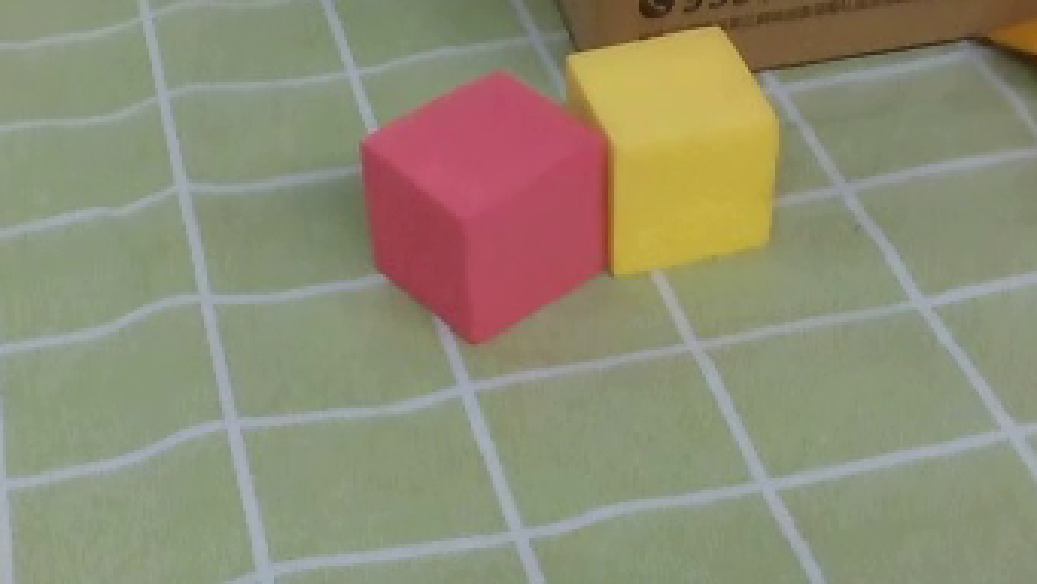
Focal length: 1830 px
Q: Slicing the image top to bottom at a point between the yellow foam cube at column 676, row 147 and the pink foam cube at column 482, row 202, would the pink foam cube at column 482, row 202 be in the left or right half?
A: left
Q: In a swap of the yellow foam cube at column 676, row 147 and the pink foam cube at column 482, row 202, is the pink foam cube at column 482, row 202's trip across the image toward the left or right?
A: right
